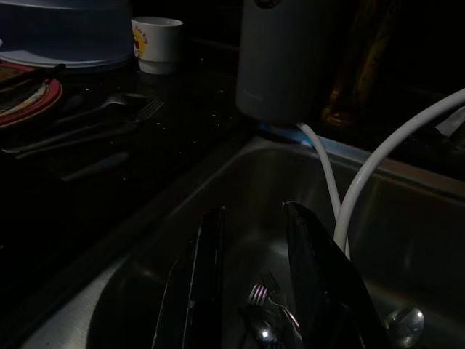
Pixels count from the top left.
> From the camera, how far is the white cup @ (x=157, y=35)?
0.478 metres.
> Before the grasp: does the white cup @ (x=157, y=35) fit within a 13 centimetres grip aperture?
Yes.
